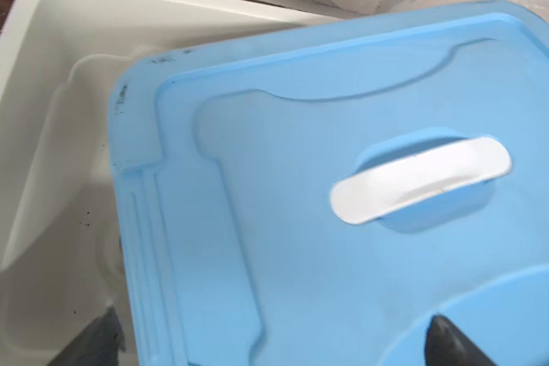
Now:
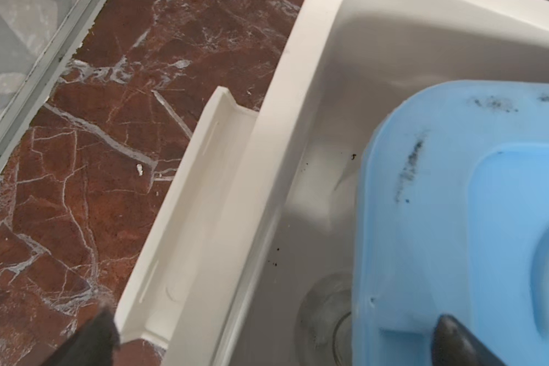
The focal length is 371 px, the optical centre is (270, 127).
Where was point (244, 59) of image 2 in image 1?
hidden
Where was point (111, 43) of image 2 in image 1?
out of view
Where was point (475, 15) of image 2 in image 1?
[131, 1]
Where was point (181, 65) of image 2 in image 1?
out of view
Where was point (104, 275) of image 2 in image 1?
out of view
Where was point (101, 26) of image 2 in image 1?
out of view
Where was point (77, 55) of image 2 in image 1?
out of view
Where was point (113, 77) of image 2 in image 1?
out of view
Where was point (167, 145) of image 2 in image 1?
out of view
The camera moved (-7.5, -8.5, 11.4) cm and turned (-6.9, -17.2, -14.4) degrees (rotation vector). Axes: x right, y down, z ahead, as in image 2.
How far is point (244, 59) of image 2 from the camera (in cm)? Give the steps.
Same point in image 1: hidden, so can't triangulate
Estimated depth ≈ 32.2 cm
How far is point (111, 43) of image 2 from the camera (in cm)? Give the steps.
Same point in image 1: out of view, so can't triangulate
Estimated depth ≈ 32.1 cm
